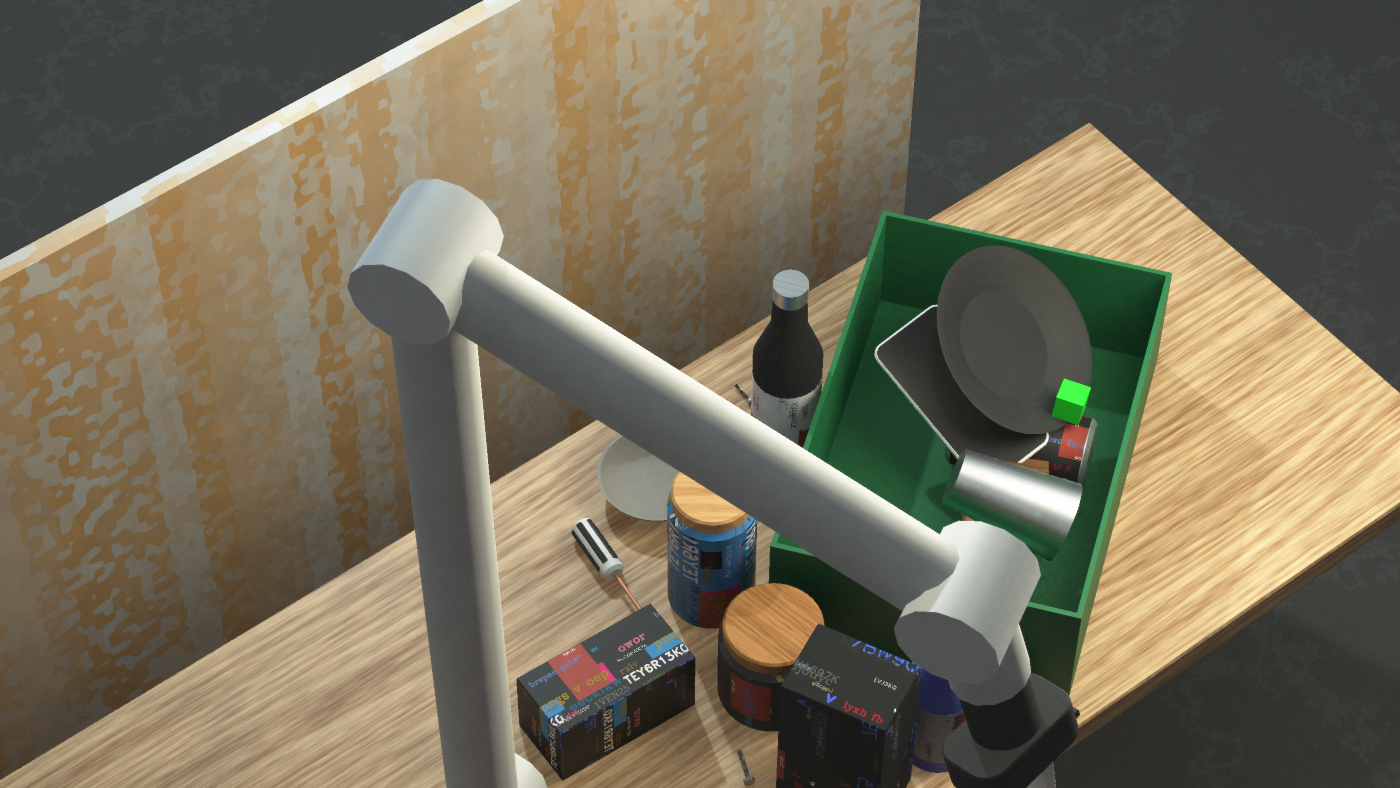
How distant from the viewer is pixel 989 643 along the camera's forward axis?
2.150 m

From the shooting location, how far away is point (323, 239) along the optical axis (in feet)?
10.128

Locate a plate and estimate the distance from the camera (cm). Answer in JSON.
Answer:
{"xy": [1011, 337], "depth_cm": 298.8}

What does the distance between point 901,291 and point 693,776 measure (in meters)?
0.535

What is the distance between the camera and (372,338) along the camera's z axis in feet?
10.610

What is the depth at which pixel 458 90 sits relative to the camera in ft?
10.080

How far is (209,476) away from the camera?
126.37 inches

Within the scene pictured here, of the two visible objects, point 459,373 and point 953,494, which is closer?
point 459,373

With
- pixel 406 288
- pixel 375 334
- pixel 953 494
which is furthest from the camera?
pixel 375 334

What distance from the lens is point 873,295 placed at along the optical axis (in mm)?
3097

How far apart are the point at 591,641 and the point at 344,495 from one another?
0.605 metres

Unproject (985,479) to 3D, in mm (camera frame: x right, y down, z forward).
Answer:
(237, 71, 2879)

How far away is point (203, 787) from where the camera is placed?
2832 millimetres

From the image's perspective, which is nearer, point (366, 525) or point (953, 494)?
point (953, 494)

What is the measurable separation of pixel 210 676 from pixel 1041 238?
873 millimetres

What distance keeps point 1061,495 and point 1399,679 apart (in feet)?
3.320

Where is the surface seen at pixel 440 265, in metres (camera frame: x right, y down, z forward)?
(-0.158, -0.078, 2.115)

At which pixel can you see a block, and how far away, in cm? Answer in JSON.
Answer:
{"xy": [1071, 401], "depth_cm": 295.1}

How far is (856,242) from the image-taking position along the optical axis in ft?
12.109
